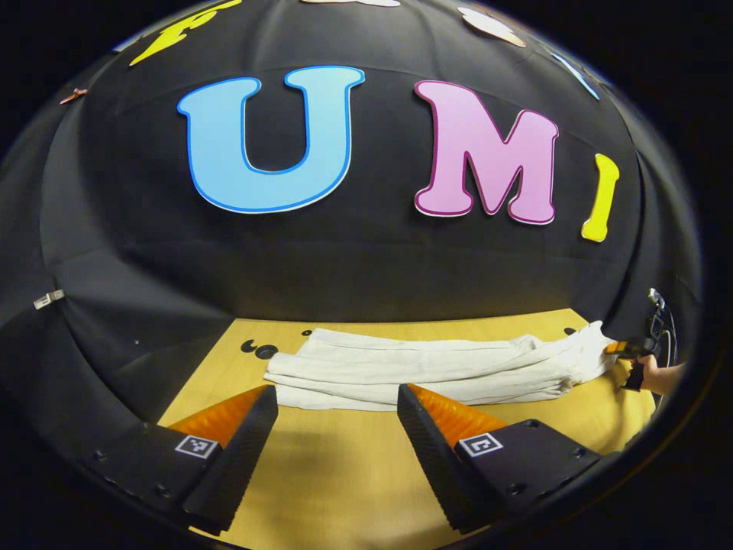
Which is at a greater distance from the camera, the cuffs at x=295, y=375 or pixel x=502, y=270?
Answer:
That would be pixel x=502, y=270.
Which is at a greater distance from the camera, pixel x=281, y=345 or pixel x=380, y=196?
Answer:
That would be pixel x=281, y=345.
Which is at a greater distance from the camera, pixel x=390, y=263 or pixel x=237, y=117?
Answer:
That would be pixel x=390, y=263.
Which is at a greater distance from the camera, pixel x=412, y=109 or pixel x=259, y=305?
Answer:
That would be pixel x=259, y=305.
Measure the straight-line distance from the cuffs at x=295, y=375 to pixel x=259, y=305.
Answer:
They're about 225 millimetres apart.
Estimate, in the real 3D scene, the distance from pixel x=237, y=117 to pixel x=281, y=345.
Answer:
Just about 563 millimetres.
